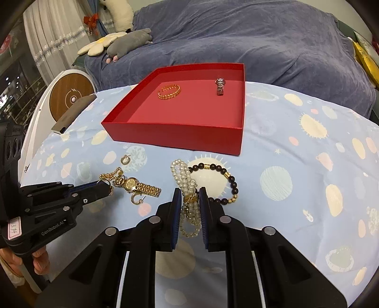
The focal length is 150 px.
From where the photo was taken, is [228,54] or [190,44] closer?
[228,54]

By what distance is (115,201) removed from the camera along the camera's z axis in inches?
7.26

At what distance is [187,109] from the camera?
28.2 cm

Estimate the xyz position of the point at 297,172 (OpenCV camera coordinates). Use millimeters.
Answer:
(149, 26, 160)

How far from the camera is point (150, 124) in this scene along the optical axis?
0.193m

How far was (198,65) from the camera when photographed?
1.064ft

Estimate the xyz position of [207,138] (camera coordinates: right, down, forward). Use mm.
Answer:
(23, -20, 183)

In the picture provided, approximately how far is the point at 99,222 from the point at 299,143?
32.8 cm

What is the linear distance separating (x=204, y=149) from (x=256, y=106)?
14.6 cm

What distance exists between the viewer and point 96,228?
16.0 cm

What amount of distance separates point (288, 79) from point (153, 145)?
0.742 meters

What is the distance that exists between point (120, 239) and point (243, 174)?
0.158 meters

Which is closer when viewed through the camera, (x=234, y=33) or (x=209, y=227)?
(x=209, y=227)

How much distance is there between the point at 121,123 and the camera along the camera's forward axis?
8.35 inches

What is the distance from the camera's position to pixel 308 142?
182 millimetres

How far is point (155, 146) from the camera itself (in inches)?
9.22

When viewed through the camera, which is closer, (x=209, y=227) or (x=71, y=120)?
(x=209, y=227)
